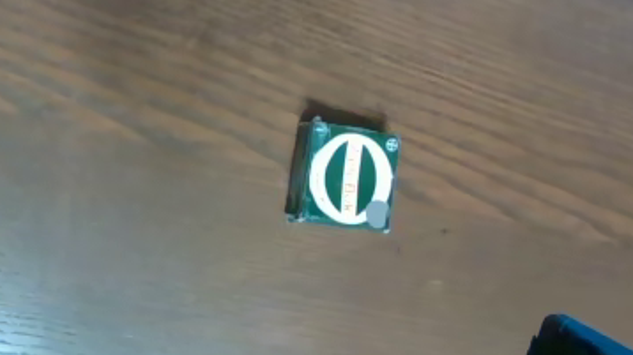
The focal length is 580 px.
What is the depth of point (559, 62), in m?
0.440
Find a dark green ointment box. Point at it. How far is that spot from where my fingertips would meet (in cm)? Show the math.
Where the fingertips would meet: at (245, 349), depth ≈ 9.5 cm
Dark green ointment box: at (345, 156), depth ≈ 35.9 cm
Forward = object depth - fingertip depth = 35.9 - 9.5 = 26.4 cm
Right of the fingertips ≈ 6.0 cm
Down from the fingertips ≈ -2.8 cm
Total distance = √(forward² + right² + down²) = √(26.4² + 6.0² + (-2.8)²) = 27.2 cm
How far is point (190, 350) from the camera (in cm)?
35.1
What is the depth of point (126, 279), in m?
0.342
